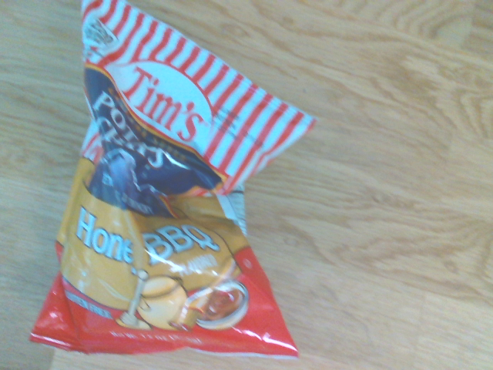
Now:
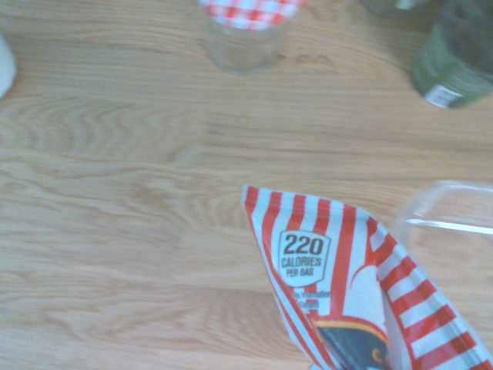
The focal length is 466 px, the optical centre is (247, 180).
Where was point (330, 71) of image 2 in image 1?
out of view
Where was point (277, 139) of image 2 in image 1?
out of view
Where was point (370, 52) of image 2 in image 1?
out of view
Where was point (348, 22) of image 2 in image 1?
out of view
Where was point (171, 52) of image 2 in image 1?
out of view
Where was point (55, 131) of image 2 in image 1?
out of view
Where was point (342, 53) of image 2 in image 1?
out of view
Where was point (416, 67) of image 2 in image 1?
out of view
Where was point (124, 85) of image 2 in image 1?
out of view
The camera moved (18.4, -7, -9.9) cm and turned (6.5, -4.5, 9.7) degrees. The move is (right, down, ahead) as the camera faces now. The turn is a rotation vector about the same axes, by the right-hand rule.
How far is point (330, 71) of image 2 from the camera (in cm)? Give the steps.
Match in image 1: out of view, so can't triangulate
Estimated depth ≈ 41.9 cm
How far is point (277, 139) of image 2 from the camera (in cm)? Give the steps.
Match in image 1: out of view, so can't triangulate
Estimated depth ≈ 40.5 cm
